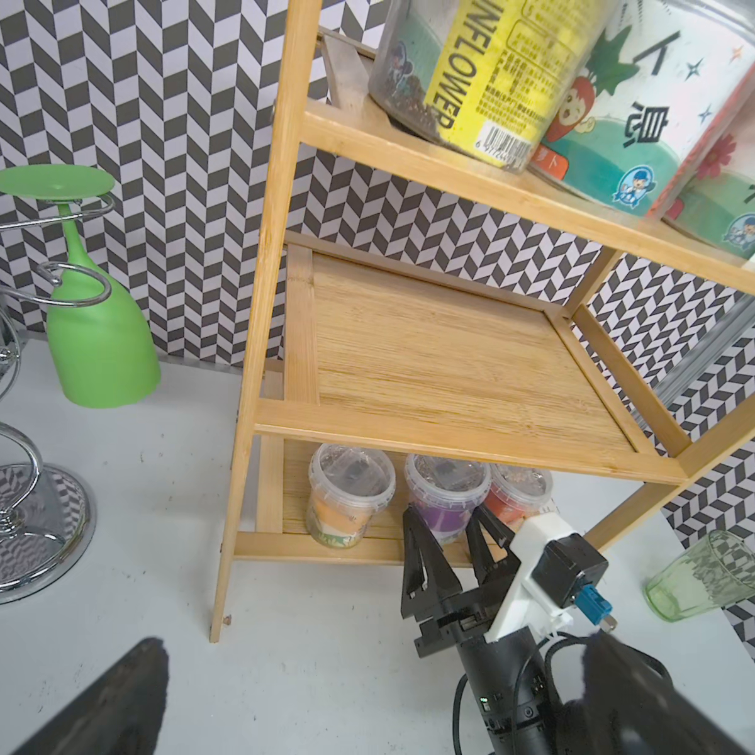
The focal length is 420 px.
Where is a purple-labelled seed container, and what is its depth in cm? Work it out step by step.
Location: (450, 483)
Opposite edges: (409, 496), (477, 505)
Apparent size = √((477 - 409)² + (505 - 496)²) = 69 px
True size ≈ 5.6 cm
Distance from the camera = focal length × true size / apparent size = 420 × 5.6 / 69 = 34.1 cm
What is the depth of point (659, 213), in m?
0.212
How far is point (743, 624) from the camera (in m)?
0.680
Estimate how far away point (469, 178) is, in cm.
17.4
